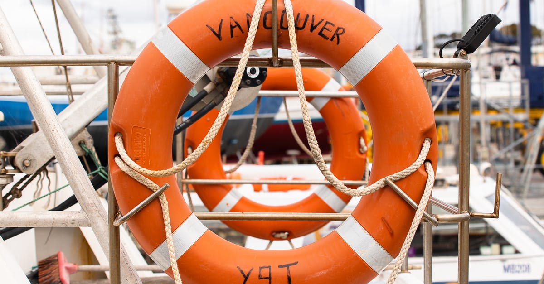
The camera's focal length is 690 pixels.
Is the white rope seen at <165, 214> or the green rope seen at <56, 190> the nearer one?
white rope
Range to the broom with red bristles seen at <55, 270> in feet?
7.7
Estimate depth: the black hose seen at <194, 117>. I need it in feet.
7.4
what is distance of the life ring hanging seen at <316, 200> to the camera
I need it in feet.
8.6
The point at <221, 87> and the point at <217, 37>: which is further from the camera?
point at <221, 87>
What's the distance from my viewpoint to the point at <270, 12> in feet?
5.6
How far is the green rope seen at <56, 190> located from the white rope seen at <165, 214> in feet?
1.9
